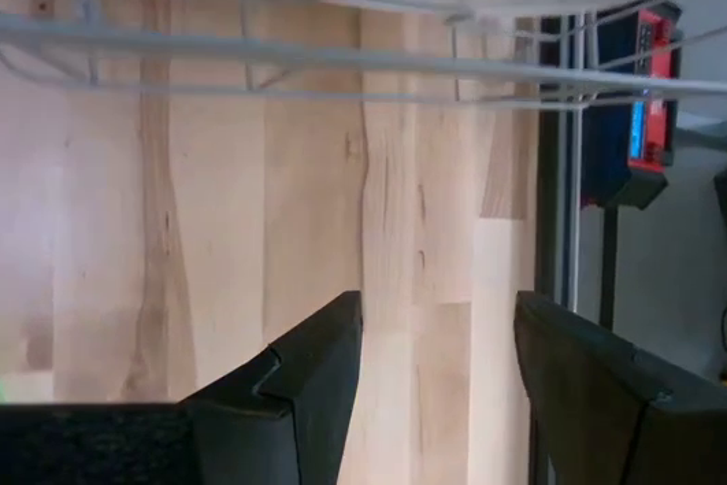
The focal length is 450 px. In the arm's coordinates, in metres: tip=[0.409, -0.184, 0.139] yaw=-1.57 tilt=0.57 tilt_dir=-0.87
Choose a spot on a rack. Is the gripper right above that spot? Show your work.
Rack: pixel (62, 65)
Going straight down, the gripper lands at: (309, 268)
Gap right in the picture ≈ -0.108 m
Gap up in the picture ≈ 0.091 m
Picture right, in the arm's axes = (cos(yaw), sin(yaw)) = (cos(-1.57), sin(-1.57)) = (0.001, -1.000)
Picture up, in the arm's axes = (-sin(yaw), cos(yaw)) = (1.000, 0.001)
Move = gap right · picture right + gap up · picture up = -0.108 · (0.001, -1.000) + 0.091 · (1.000, 0.001) = (0.091, 0.108) m
Goal = tip + move = (0.409, -0.184) + (0.091, 0.108) = (0.500, -0.076) m
Distance to move = √(0.091² + 0.108²) = 0.141 m
Lined up (within 0.02 m)? 0.141 ≥ 0.02, so no
